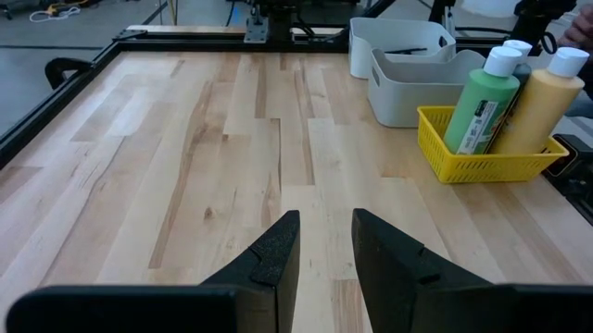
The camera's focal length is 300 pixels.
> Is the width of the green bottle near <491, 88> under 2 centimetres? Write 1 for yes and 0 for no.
0
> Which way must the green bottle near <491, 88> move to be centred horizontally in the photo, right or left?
Left.
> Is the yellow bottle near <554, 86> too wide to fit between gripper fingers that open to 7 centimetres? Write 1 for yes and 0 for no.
0
